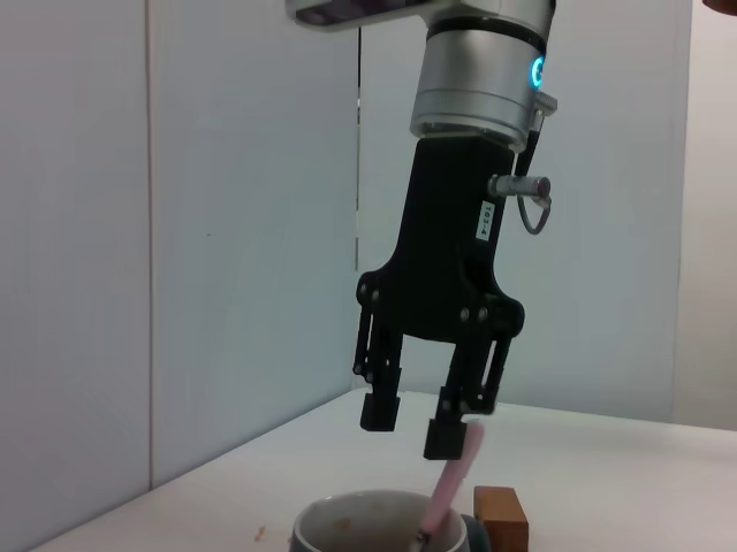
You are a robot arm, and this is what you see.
I want to know how far pixel (265, 336) is from the camera. Answer: 0.749 m
Say how far pixel (235, 337) is from pixel (579, 239). Answer: 0.444 m
Determine the distance from pixel (735, 304) to pixel (299, 50). Answer: 1.710 m
